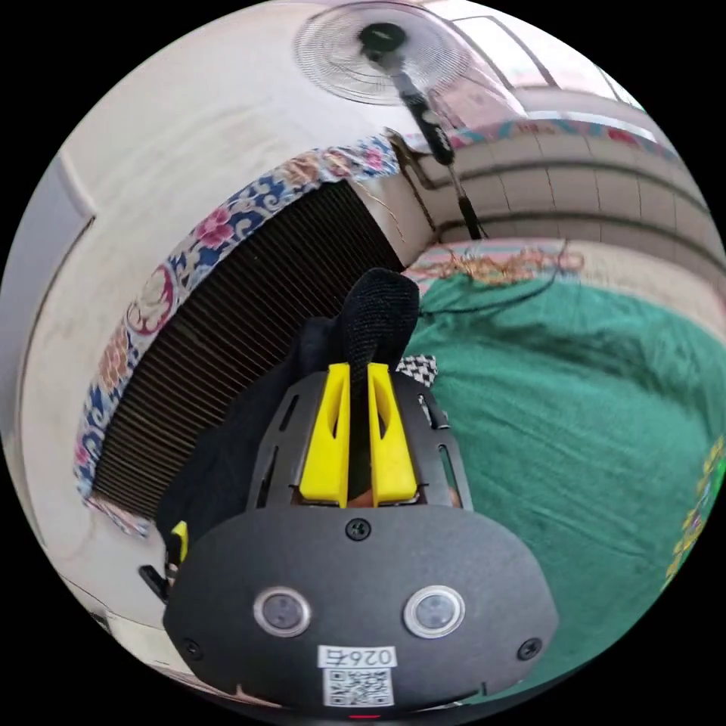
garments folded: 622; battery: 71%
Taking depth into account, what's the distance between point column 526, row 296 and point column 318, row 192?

Roughly 654 mm.

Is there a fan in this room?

Yes, there is a fan with a round wire guard near the top of the view.

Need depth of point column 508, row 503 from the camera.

Roughly 239 mm.

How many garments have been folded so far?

So far, 622 garments have been folded.

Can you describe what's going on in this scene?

A black gripper with yellow jaws is holding a piece of dark fabric over a bed covered in green cloth. Beside it is a dark slatted panel edged with floral fabric, set against a pale wall. A fan stands near the far corner, with a bright window above.

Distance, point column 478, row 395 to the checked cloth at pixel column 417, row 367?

Roughly 131 mm.

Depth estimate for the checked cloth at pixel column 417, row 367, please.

Roughly 418 mm.

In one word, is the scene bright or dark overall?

Bright

